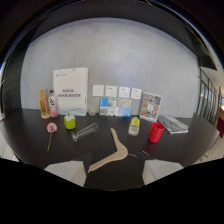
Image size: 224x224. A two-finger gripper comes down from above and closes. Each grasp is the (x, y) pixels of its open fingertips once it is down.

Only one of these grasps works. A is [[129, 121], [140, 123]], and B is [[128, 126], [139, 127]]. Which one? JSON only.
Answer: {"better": "B", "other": "off_balance"}

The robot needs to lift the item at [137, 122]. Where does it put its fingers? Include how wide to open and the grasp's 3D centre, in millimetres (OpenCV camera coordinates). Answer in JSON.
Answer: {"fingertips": [[128, 125], [140, 127]], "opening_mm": 70, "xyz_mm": [130, 79, 491]}

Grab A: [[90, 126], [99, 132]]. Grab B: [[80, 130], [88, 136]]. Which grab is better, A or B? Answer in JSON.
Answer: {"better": "B", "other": "off_balance"}

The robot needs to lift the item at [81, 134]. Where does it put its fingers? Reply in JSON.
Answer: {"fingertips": [[78, 131], [86, 138]]}

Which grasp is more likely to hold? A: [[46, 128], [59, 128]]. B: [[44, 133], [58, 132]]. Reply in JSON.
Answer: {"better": "A", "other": "misses"}

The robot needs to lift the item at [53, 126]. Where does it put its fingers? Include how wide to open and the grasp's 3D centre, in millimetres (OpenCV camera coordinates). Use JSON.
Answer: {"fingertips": [[46, 129], [58, 128]], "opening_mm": 80, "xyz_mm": [-340, 92, 408]}

